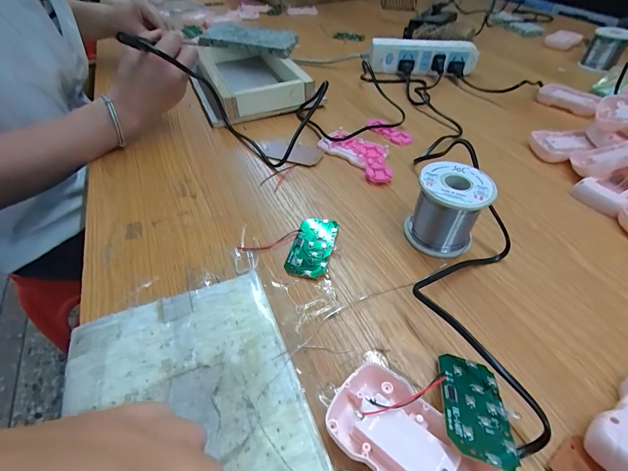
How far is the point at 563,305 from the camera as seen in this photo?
0.873ft

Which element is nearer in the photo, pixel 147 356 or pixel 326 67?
pixel 147 356

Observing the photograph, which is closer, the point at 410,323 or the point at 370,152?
the point at 410,323

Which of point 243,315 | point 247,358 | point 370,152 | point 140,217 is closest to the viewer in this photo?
point 247,358

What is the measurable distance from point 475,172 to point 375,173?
118mm

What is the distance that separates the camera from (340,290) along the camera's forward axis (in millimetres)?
275

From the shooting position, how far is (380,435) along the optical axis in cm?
18.5

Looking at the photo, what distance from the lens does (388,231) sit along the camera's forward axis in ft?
1.072

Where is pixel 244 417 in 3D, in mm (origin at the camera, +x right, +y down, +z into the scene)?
(-42, 112, 201)

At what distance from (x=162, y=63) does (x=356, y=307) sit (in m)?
0.382

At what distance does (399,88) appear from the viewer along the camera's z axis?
23.70 inches

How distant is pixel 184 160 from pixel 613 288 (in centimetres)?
46.0

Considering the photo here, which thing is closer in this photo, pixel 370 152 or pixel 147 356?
pixel 147 356

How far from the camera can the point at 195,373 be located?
22.0cm

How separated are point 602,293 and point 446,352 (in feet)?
0.511

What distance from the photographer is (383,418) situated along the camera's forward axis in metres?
0.191

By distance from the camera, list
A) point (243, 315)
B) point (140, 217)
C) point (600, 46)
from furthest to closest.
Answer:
point (600, 46) → point (140, 217) → point (243, 315)

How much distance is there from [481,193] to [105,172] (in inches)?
16.19

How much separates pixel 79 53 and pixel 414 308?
0.651 meters

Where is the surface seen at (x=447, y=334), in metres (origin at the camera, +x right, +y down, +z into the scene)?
(0.100, 0.074, 0.245)

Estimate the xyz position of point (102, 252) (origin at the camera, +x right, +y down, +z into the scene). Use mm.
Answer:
(-195, 15, 302)

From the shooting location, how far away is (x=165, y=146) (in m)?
0.429

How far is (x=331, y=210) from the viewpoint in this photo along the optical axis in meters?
0.344
